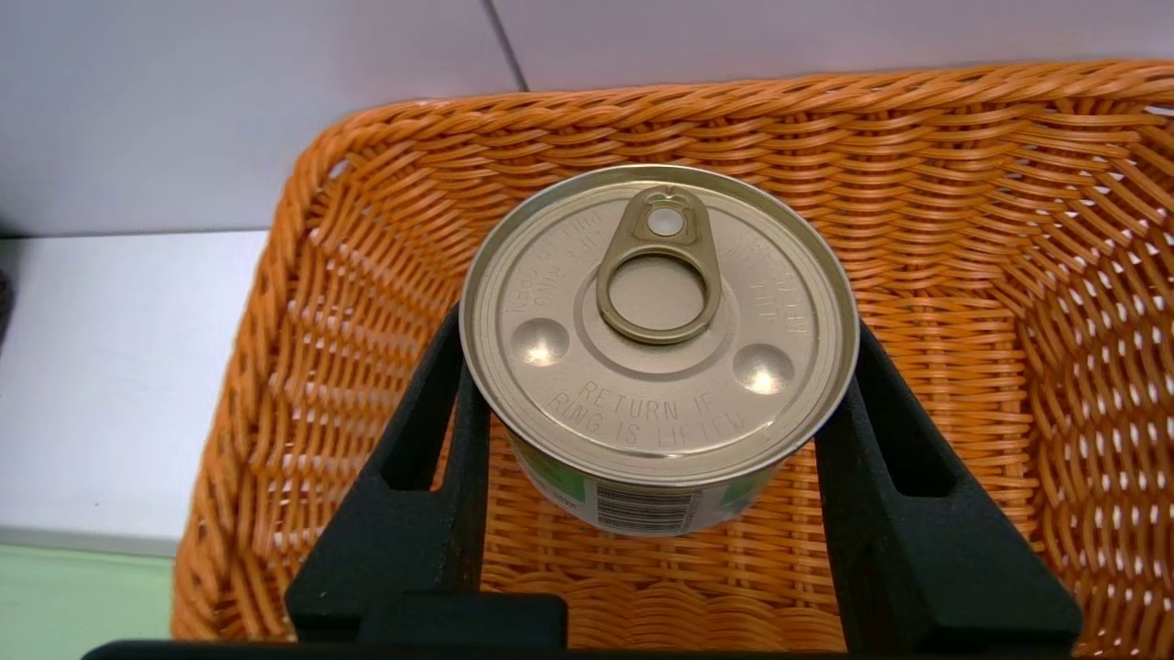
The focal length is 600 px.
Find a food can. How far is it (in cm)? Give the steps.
Location: (662, 322)
Edges: (512, 212), (786, 457)
Apparent size = √((786 − 512)² + (457 − 212)²) = 368 px
Real size ≈ 6.4 cm
Depth = focal length × real size ÷ apparent size = 600 × 6.4 ÷ 368 = 10.4 cm
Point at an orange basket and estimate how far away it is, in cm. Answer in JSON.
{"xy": [976, 180], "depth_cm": 19.4}
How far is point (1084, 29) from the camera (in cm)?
16.9
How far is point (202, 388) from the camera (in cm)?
30.3
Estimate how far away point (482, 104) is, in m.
0.20
